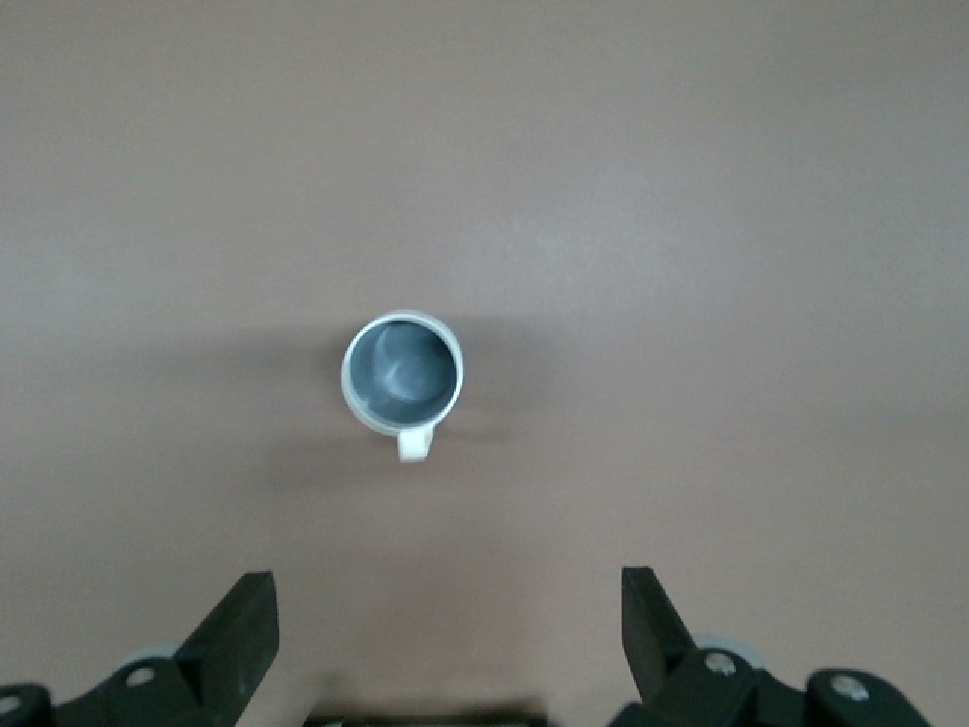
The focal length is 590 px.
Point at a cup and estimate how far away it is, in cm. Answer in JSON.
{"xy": [403, 368], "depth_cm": 48.9}
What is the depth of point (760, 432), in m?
0.513
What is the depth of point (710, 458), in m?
0.515
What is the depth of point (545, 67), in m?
0.478
